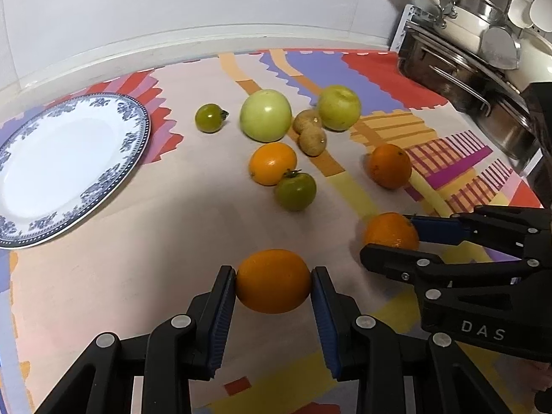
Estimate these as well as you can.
With y growing downward, would a filter keeping objects whose y is greater than the y of the greenish tomato located at (x=295, y=190) keep the orange located at (x=274, y=278)?
=> yes
Should someone behind the camera, looking the same way, grab the plate located at (x=70, y=156) with their right or left hand if they want to reach across their body?
=> right
